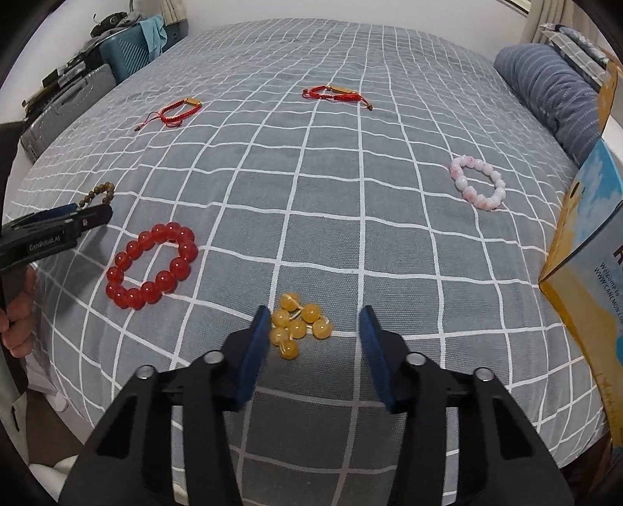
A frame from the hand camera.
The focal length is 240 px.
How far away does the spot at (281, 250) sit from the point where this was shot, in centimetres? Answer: about 14.2 cm
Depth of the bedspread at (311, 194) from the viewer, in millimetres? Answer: about 165 mm
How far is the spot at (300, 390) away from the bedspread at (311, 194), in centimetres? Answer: about 12.4 cm
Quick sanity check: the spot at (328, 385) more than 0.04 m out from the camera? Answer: yes
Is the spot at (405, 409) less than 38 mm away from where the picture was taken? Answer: no
